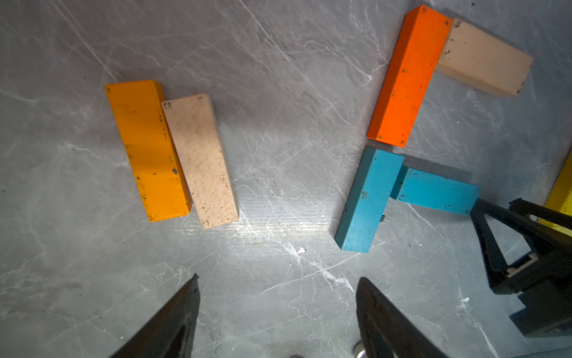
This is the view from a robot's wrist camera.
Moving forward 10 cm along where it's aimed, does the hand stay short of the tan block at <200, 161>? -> nope
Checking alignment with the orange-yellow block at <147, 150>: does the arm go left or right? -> left
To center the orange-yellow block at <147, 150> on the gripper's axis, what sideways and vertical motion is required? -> left 8.7 cm, then up 4.2 cm
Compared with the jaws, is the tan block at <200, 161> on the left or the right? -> left
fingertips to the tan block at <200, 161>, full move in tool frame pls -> left 5.6 cm, then up 3.3 cm, then forward 6.7 cm
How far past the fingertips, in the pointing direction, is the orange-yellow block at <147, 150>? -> ~6.2 cm
